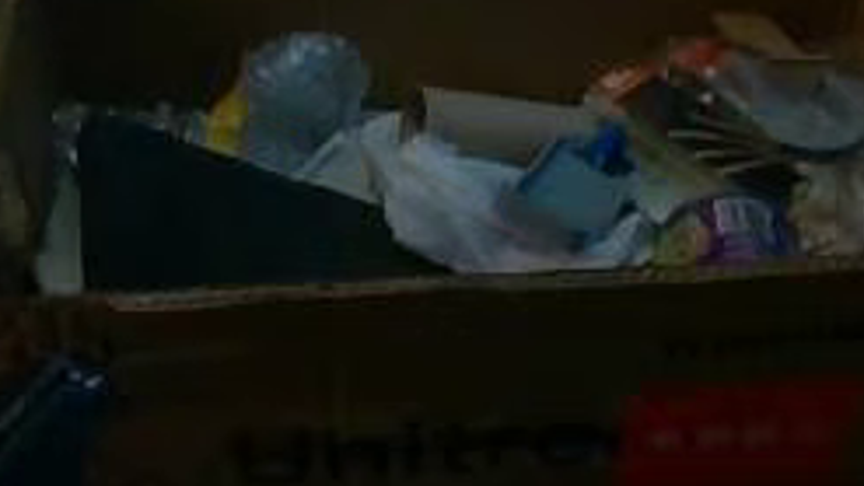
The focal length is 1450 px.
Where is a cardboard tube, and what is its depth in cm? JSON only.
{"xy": [494, 127], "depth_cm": 71.8}
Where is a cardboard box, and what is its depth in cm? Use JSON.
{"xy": [634, 407], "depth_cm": 54.3}
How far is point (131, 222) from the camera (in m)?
0.60
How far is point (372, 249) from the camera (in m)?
0.67
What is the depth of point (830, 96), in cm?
70.3
